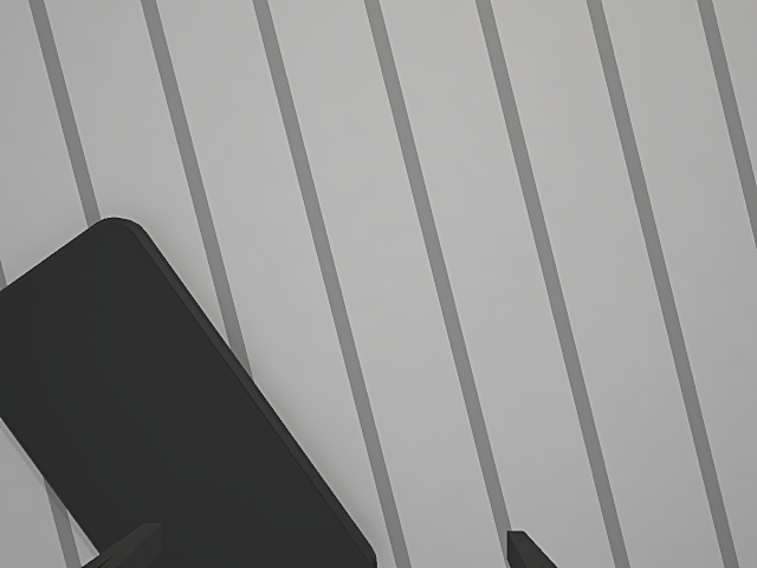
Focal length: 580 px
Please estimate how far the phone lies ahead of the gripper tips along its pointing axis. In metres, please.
approx. 0.067 m
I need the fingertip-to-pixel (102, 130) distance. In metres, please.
approx. 0.153 m
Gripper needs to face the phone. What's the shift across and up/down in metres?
0.063 m to the left, 0.010 m up
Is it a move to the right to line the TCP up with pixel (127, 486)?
no
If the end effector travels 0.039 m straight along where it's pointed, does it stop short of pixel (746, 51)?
yes
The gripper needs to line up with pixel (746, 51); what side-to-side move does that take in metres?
0.132 m to the right
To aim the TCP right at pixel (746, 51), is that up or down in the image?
up
